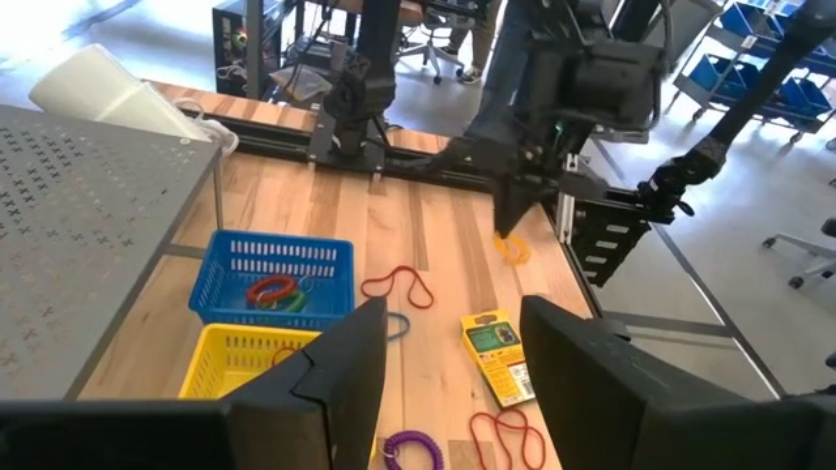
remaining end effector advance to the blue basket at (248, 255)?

Roughly 0.349 m

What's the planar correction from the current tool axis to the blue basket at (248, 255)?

0.208 m to the left and 0.127 m down

